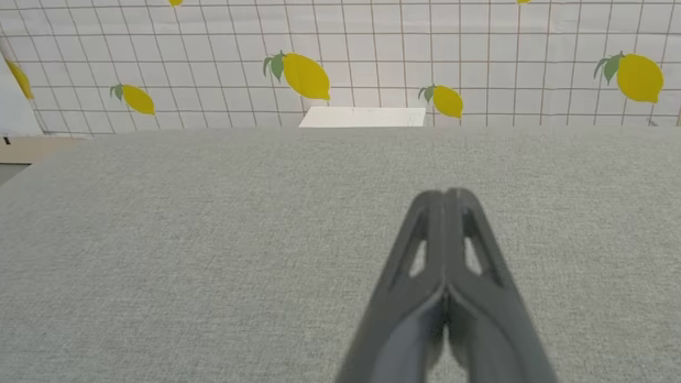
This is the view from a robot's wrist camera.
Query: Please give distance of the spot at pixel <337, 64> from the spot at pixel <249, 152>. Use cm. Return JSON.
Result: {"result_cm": 56.2}
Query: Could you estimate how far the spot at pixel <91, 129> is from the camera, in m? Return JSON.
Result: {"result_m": 1.182}
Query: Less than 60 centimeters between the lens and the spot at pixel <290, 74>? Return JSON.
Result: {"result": false}
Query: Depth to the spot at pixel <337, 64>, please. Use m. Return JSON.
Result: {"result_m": 0.986}
